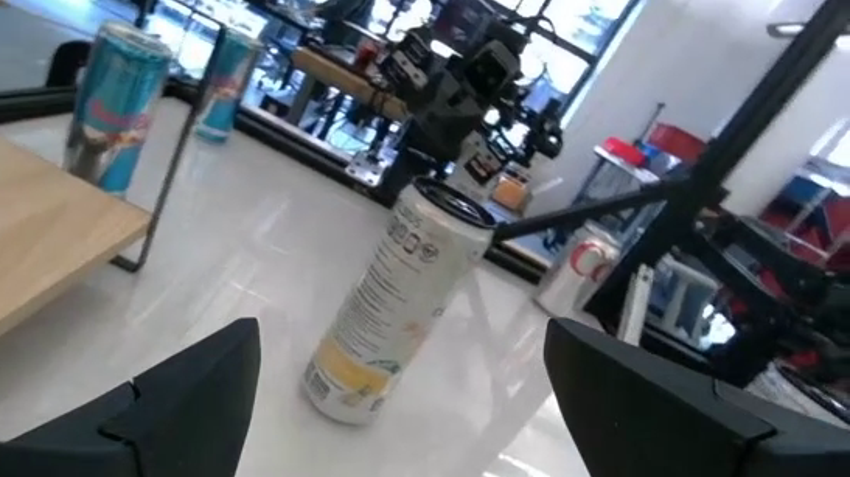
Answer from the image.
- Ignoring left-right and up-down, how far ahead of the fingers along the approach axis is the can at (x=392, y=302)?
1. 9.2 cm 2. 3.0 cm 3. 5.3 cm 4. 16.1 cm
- 4
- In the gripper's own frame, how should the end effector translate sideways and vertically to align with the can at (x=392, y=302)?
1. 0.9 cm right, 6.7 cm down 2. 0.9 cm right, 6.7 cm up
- 1
